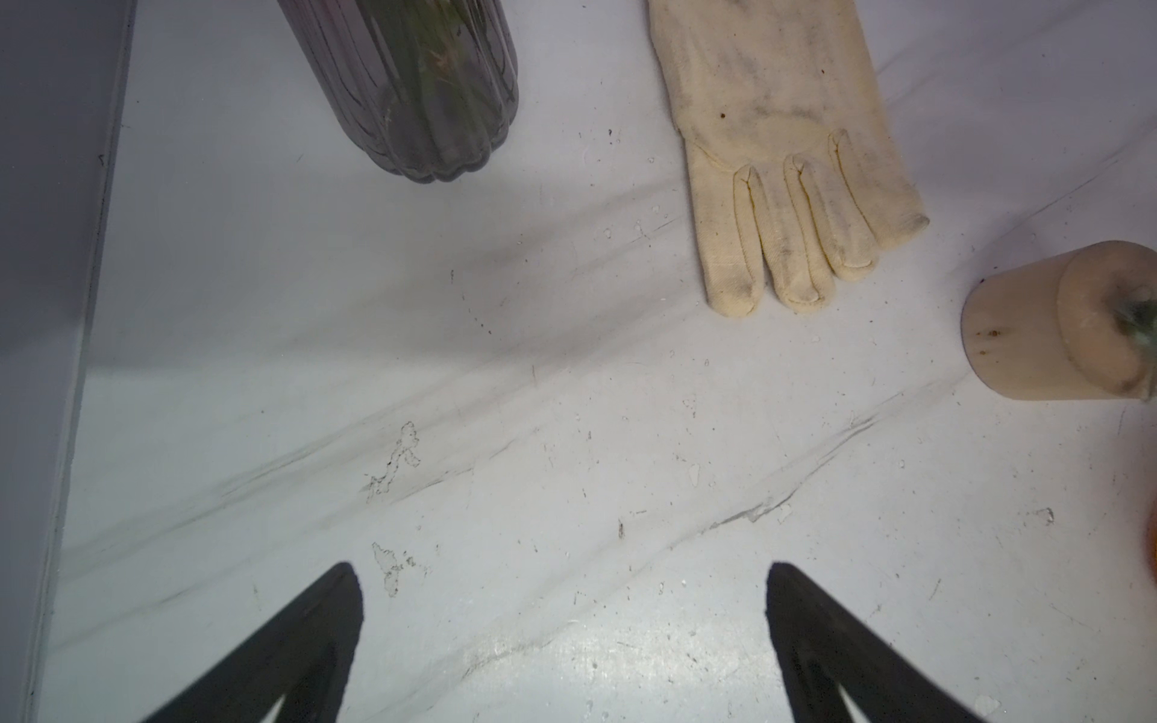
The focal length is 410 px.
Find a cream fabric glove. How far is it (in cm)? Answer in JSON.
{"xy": [801, 187], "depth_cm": 24.8}
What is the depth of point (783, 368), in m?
0.244
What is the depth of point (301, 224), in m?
0.242
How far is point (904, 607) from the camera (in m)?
0.231
